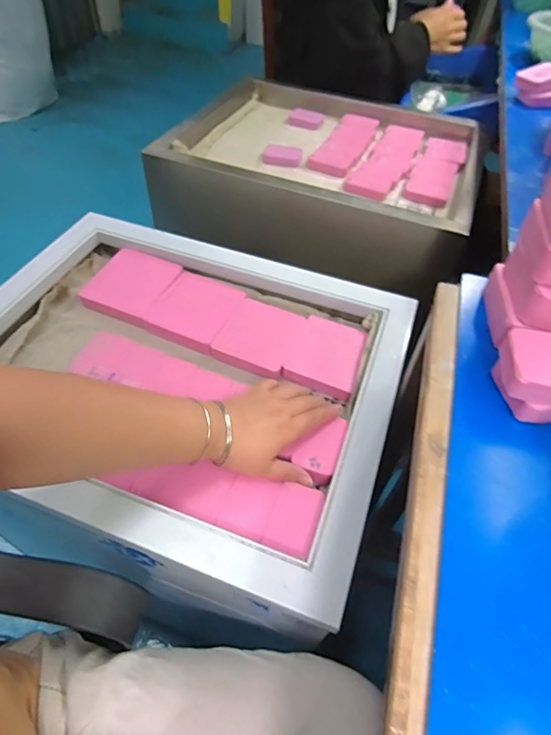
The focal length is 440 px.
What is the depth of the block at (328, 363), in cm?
55.2
